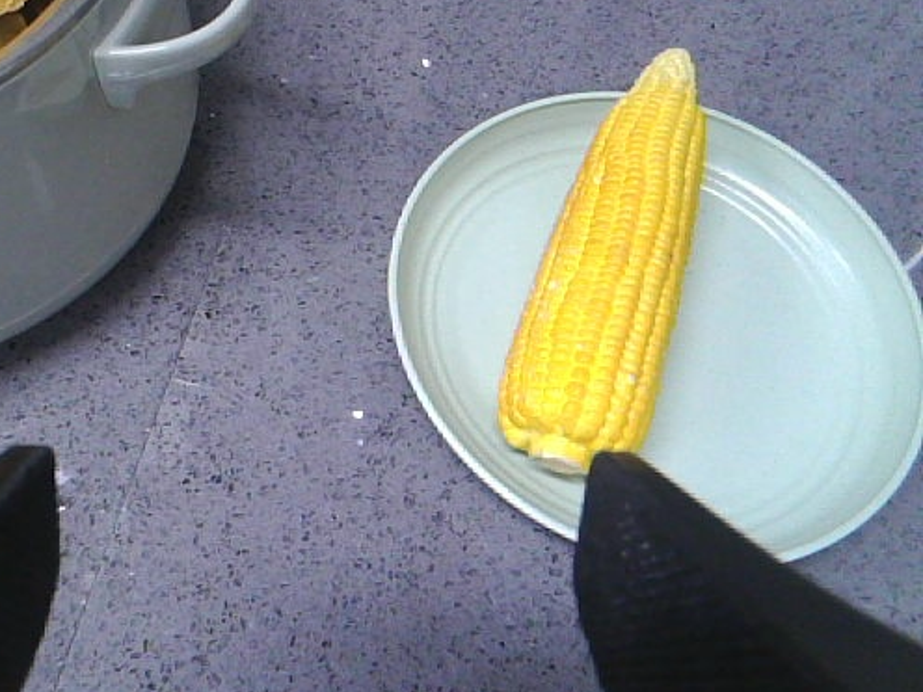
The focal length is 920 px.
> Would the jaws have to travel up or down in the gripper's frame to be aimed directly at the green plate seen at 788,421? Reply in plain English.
In gripper coordinates, the vertical direction toward the green plate seen at 788,421 is down.
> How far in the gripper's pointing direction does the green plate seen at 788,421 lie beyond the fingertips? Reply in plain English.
The fingertips would draw even with the green plate seen at 788,421 after a forward move of 7.8 inches.
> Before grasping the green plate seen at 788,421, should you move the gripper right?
yes
